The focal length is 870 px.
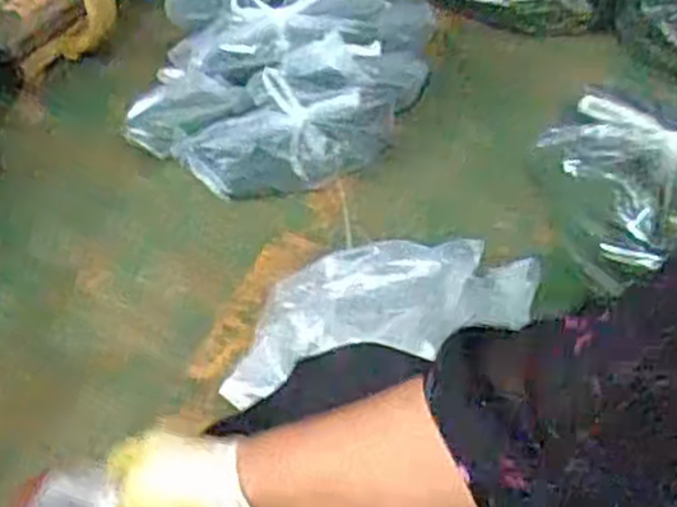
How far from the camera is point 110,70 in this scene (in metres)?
1.610

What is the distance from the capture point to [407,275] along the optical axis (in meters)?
1.038

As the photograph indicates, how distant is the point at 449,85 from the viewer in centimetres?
159.9

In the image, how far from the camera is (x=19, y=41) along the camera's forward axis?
152.0 cm

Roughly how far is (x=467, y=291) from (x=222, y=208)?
45.2cm

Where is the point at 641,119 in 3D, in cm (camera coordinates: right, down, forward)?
(40.6, -18.0, 119.3)

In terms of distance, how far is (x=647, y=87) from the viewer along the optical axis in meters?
1.660

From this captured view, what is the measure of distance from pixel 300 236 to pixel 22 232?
403 millimetres

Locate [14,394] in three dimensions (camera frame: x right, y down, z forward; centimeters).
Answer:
(-42.7, 18.6, 112.8)

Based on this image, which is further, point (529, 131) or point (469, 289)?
point (529, 131)

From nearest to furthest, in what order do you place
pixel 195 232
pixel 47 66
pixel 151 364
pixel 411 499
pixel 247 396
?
pixel 411 499
pixel 247 396
pixel 151 364
pixel 195 232
pixel 47 66

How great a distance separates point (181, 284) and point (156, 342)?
0.089 meters

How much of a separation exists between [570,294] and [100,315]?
0.613 meters

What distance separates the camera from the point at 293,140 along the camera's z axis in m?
1.324

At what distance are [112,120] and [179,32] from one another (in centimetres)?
21.0

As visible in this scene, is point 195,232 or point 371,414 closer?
point 371,414

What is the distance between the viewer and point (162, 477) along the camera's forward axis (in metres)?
0.537

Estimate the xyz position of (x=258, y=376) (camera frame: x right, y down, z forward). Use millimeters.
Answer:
(-93, 142, 999)

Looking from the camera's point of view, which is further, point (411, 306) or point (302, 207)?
point (302, 207)

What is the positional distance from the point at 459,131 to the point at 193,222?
53.2 cm

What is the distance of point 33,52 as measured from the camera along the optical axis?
5.045 feet

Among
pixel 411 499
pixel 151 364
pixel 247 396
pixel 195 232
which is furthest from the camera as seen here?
pixel 195 232

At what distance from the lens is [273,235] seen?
1.284m
